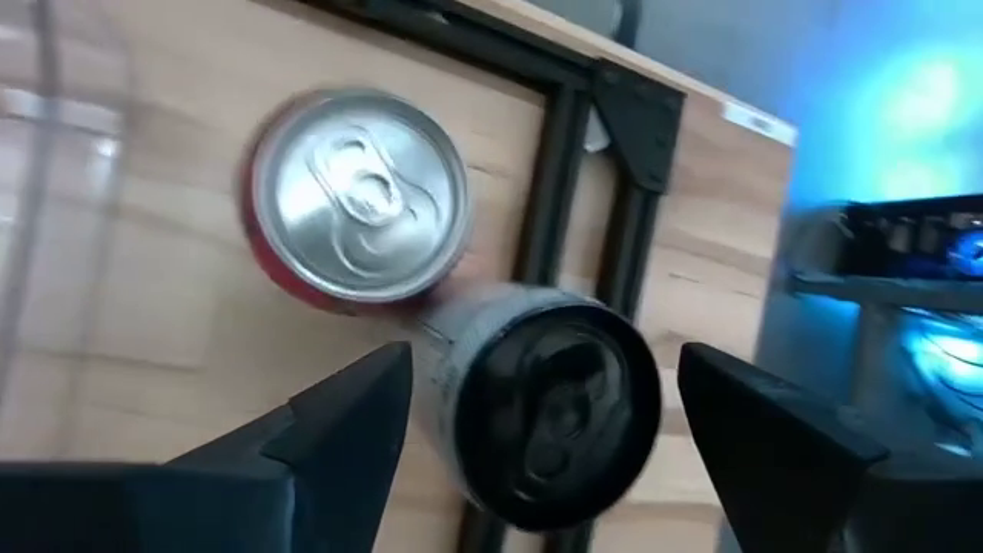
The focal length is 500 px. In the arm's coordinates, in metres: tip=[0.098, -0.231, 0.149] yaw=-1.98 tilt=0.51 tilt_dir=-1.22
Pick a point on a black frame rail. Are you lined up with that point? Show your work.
Black frame rail: at (538, 200)
Going straight down, the gripper lands at: (528, 357)
Error right in the picture ≈ 0.069 m
Error up in the picture ≈ 0.058 m
Picture right, in the arm's axes = (cos(yaw), sin(yaw)) = (cos(-1.98), sin(-1.98)) = (-0.398, -0.917)
Picture up, in the arm's axes = (-sin(yaw), cos(yaw)) = (0.917, -0.398)
Move = error right * picture right + error up * picture up = 0.069 * (-0.398, -0.917) + 0.058 * (0.917, -0.398) = (0.026, -0.086) m
New position = tip + move = (0.098, -0.231) + (0.026, -0.086) = (0.124, -0.317) m
Length of the move = sqrt(0.026^2 + (-0.086)^2) = 0.090 m
Lined up (within 0.02 m)? 0.090 >= 0.02, so no
